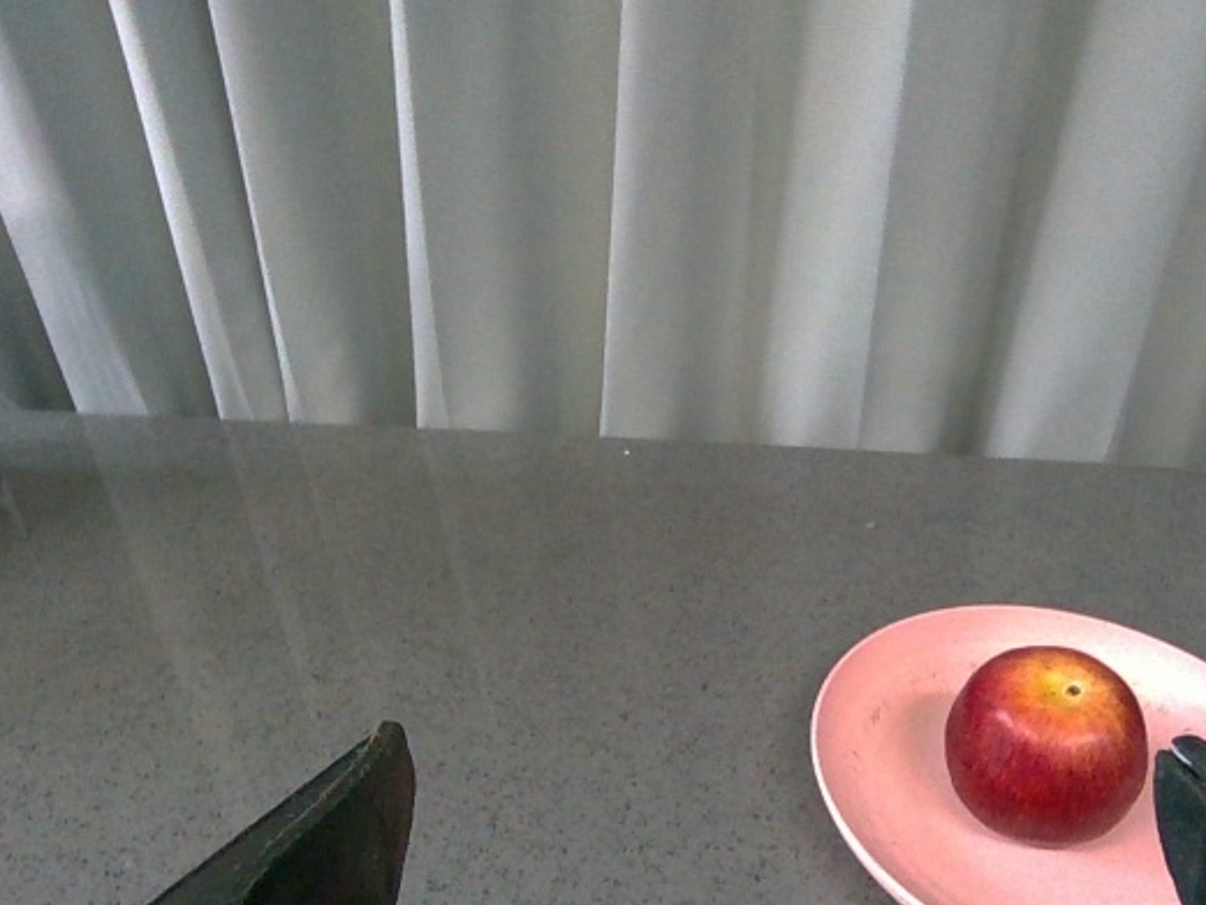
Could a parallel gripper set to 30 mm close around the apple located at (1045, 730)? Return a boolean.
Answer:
False
